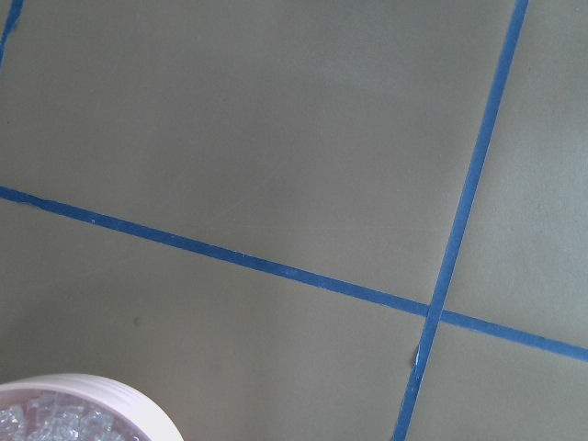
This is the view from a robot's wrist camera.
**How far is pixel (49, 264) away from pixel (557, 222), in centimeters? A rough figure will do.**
Close to 42 centimeters.

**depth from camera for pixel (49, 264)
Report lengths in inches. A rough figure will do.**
It's roughly 14 inches from the lens.

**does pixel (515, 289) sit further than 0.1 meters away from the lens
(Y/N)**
Y

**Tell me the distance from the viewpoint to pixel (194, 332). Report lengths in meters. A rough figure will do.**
Roughly 0.35 meters from the viewpoint.

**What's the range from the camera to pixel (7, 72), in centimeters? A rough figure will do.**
Looks like 35 centimeters.

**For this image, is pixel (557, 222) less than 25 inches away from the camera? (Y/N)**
Y

